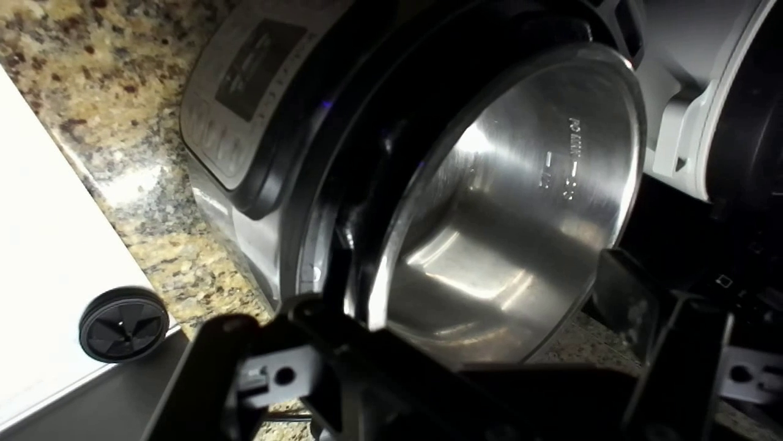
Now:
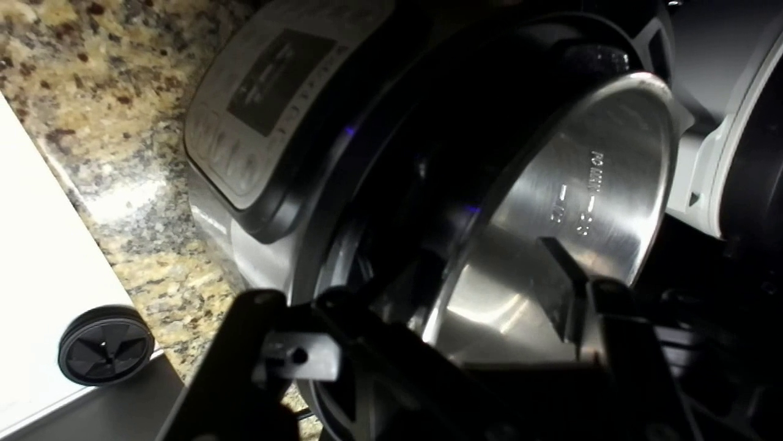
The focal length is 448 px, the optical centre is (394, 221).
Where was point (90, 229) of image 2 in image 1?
[105, 213]
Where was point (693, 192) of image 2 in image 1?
[680, 157]
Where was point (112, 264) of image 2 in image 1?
[128, 246]
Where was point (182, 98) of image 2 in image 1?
[184, 85]
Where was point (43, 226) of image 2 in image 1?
[57, 213]
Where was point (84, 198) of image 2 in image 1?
[98, 183]
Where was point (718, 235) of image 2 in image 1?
[705, 198]
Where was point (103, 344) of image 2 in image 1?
[120, 323]
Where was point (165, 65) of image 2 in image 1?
[167, 54]
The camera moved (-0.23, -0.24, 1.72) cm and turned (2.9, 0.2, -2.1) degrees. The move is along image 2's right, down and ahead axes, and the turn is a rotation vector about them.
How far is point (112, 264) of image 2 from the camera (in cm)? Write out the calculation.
In image 1: (128, 246)
Lens distortion: small
Without the rotation = (128, 246) rotated by (-2.9, -0.2, 2.1) degrees = (124, 259)
Disparity in x = 124 - 112 = 12 px
Pixels from centre = 124 - 394 = -270 px
Depth = (focal length × move right - pixels from centre × move ahead) / disparity = (448 × (-0.23) - (-270) × 1.72) / 12 = (-103.04 - (-464.4)) / 12 = 361.36 / 12 = 30.1 cm
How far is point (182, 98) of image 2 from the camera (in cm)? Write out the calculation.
In image 1: (184, 85)
Lens distortion: small
Without the rotation = (184, 85) rotated by (-2.9, -0.2, 2.1) degrees = (190, 102)
Disparity in x = 190 - 182 = 8 px, too small to triangulate
Depth by eye ≈ 28.3 cm
